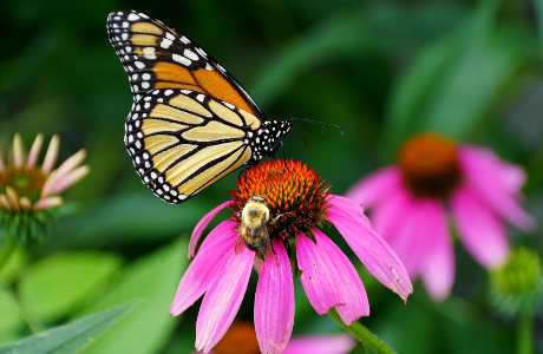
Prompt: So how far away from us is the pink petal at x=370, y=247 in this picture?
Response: It's roughly 20.2 centimetres from the lens.

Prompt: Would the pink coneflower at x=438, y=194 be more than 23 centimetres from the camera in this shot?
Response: yes

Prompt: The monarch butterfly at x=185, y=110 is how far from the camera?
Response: 27.6 centimetres.

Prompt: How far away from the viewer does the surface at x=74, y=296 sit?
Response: About 28.5 centimetres.

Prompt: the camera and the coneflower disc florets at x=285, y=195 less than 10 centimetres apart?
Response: no

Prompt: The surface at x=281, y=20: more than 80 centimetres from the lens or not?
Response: no

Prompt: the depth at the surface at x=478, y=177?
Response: Depth: 34.5 centimetres.

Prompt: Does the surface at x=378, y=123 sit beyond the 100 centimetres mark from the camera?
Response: no

